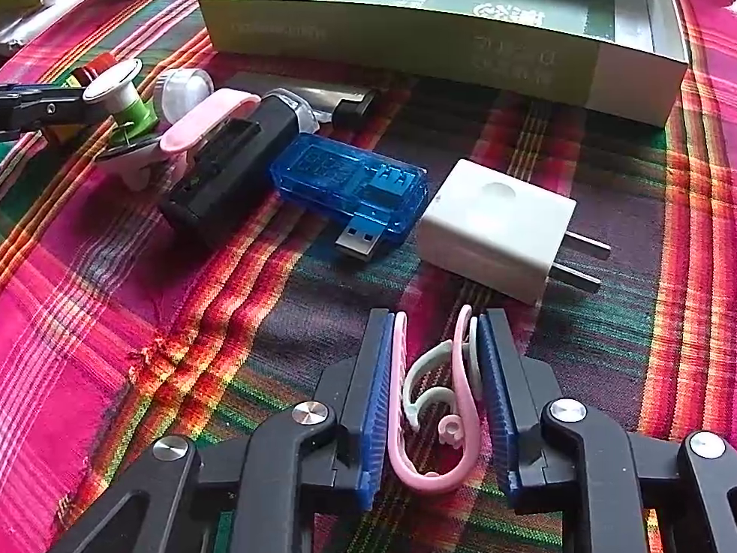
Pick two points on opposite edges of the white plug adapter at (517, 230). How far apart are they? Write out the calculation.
Physical span ≈ 3.3 cm
Edge pixels: (495, 290), (534, 186)
Span in pixels = √((534 − 495)² + (290 − 186)²) = 111 px
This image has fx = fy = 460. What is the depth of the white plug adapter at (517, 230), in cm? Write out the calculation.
Depth = focal length × physical span ÷ span in pixels = 460 × 3.3 ÷ 111 = 13.7 cm
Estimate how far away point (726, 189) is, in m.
0.161
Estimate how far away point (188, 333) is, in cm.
13.0
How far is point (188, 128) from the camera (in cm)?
15.8
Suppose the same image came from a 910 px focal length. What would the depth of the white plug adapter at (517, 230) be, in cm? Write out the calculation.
Depth = focal length × physical span ÷ span in pixels = 910 × 3.3 ÷ 111 = 27.1 cm
